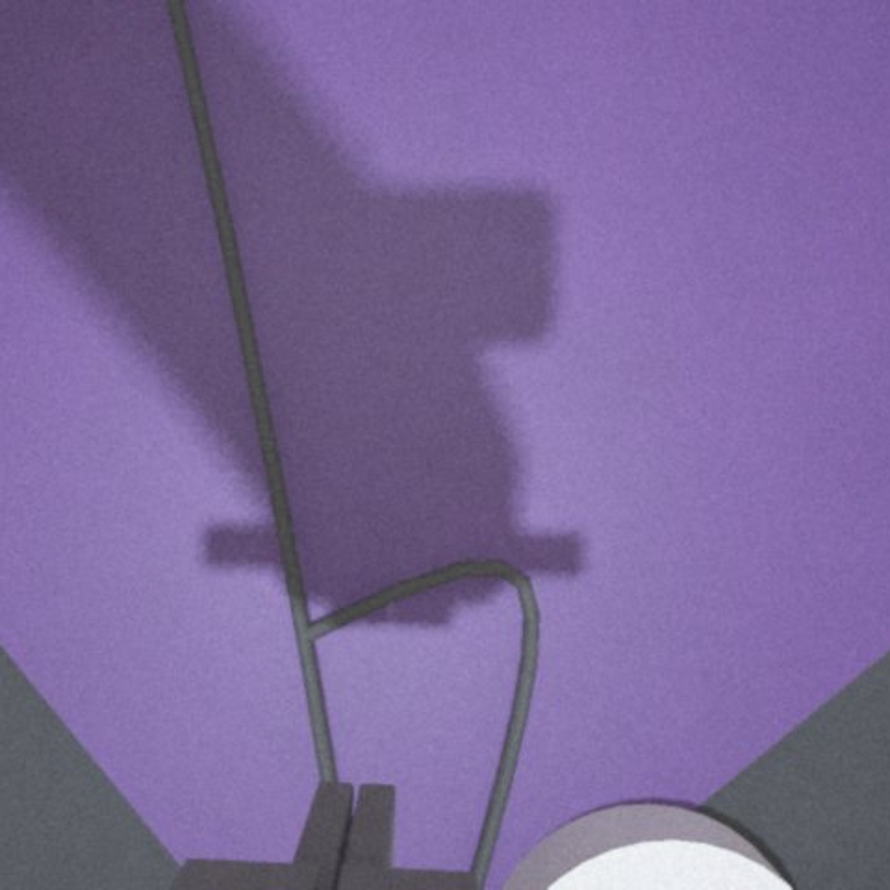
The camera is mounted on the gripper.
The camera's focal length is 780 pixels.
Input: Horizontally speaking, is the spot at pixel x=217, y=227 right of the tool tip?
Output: nope
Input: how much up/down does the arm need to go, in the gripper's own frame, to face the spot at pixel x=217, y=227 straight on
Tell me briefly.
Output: 139 mm up.
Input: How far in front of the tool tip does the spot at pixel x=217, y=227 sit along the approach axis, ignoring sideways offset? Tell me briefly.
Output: Around 115 mm forward.
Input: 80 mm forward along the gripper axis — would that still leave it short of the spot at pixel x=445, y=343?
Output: yep
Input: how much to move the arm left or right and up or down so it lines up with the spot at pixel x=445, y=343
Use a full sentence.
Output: 18 mm to the right and 102 mm up should do it.
